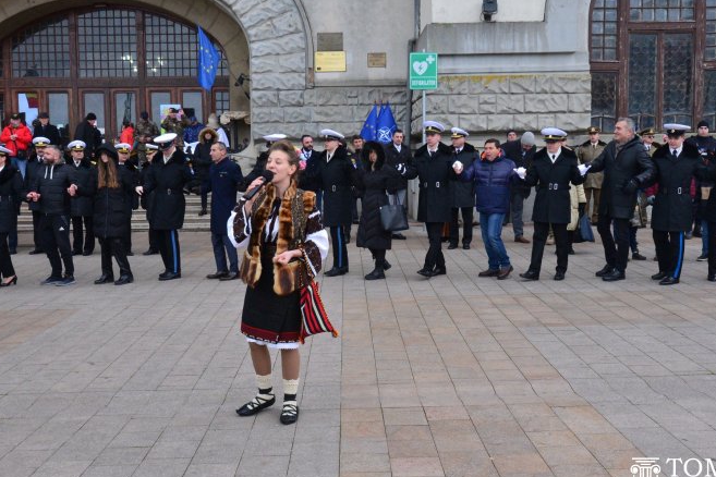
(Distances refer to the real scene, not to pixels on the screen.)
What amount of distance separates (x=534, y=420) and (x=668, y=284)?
18.5ft

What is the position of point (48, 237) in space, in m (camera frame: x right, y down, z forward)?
(-4.13, -0.01, 11.27)

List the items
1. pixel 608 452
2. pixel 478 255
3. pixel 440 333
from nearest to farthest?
pixel 608 452 → pixel 440 333 → pixel 478 255

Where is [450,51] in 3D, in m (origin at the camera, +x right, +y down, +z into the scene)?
(1.83, -3.68, 16.64)

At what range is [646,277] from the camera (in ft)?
35.7

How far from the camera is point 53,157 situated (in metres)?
11.4

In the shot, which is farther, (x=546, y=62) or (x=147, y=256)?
(x=546, y=62)

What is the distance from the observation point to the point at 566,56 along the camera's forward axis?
16.8 m

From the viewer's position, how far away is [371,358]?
22.8 ft

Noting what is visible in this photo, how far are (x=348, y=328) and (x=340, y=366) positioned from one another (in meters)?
1.40

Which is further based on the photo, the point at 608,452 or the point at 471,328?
the point at 471,328

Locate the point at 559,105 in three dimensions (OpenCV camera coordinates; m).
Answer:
(4.00, -2.65, 16.76)

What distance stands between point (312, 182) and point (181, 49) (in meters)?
11.4

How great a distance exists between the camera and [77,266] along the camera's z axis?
13.1 metres

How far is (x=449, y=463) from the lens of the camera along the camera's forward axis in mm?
4564

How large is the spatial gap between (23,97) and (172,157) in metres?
11.9

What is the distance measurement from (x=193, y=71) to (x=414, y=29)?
244 inches

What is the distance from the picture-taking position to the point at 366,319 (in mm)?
8521

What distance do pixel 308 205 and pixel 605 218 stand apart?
20.6ft

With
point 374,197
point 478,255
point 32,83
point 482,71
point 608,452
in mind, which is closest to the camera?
point 608,452

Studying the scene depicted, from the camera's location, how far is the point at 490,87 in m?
16.8

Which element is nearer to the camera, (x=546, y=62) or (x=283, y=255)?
(x=283, y=255)

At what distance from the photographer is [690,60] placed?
57.1ft
